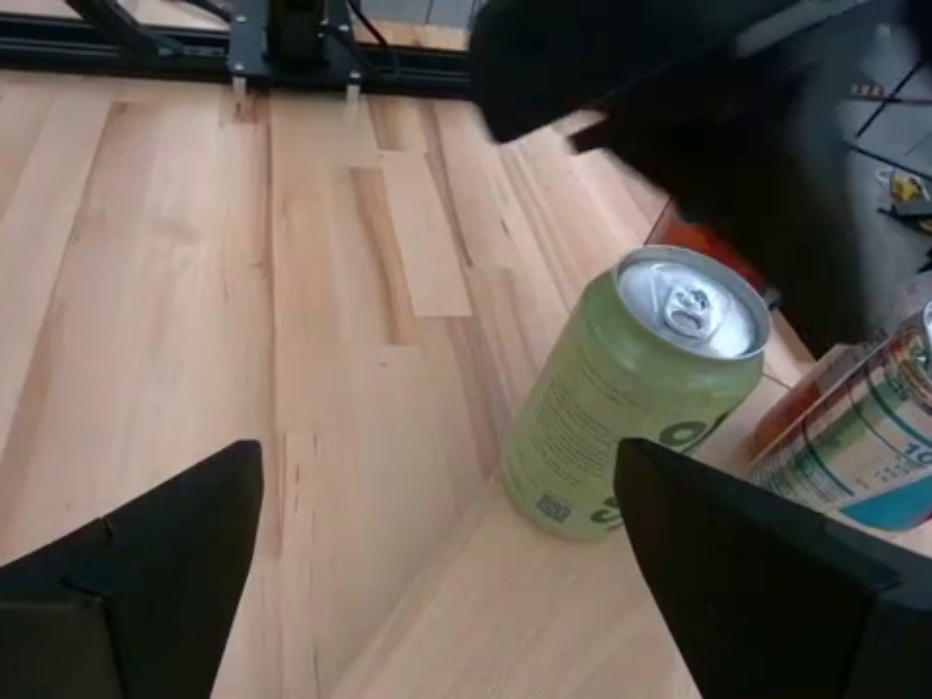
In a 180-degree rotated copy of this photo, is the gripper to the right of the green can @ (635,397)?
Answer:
yes
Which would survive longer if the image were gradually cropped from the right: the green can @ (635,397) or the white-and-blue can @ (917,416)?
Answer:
the green can
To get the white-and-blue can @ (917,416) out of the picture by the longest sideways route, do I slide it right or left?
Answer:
left
